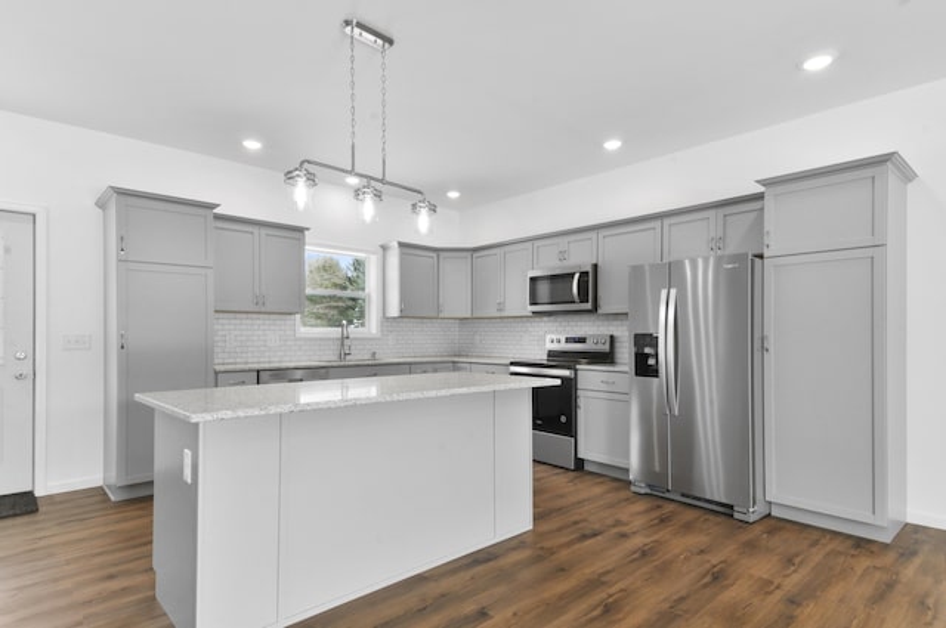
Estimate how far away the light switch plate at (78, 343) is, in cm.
411.1
